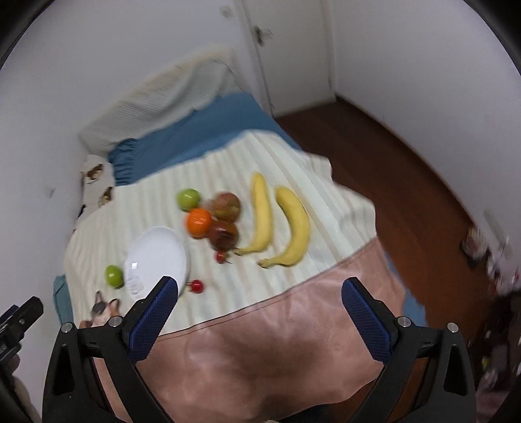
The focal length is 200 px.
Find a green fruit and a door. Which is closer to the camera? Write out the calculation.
Green fruit: pixel (188, 199), depth ≈ 41.9 cm
Door: pixel (287, 48), depth ≈ 124.7 cm
Comparison: 41.9 < 124.7
Closer: green fruit
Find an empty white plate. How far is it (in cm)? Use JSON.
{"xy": [158, 258], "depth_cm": 40.2}
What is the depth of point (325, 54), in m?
1.347
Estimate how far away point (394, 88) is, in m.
1.021
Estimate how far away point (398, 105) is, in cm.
110.4
